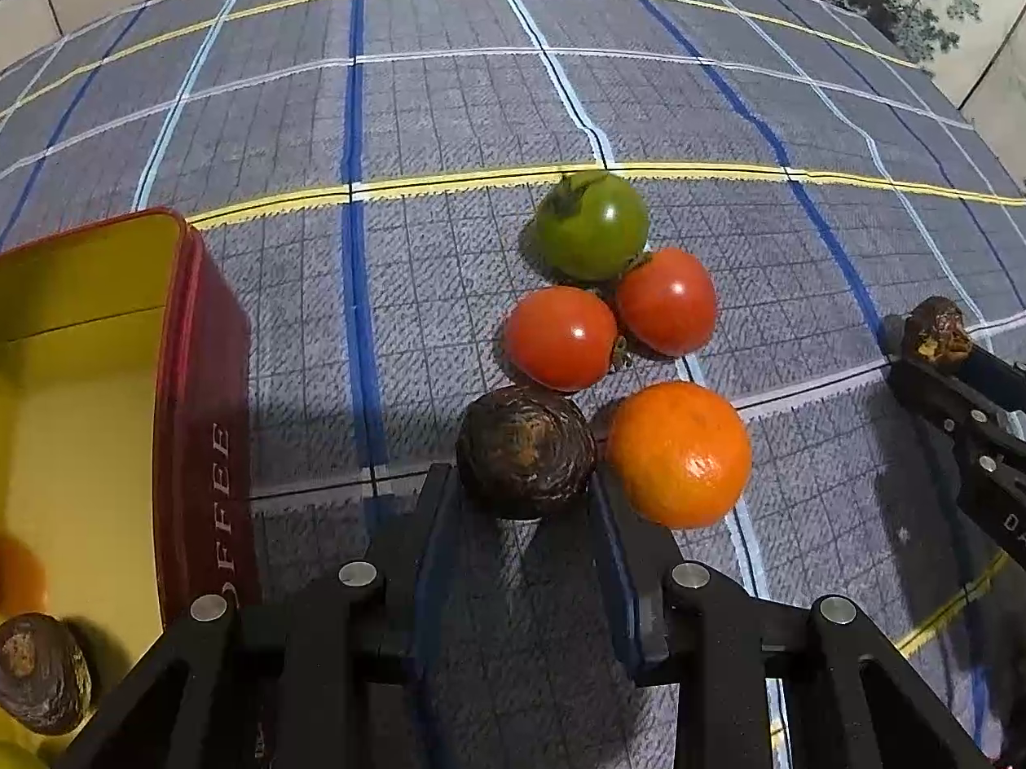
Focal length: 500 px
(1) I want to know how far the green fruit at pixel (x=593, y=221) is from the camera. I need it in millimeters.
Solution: 143 millimeters
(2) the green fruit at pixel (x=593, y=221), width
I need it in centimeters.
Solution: 3.3 centimeters
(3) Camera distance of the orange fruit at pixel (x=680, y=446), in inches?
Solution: 4.5 inches
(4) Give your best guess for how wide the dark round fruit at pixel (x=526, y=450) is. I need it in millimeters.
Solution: 33 millimeters
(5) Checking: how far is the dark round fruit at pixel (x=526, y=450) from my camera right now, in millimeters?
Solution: 114 millimeters
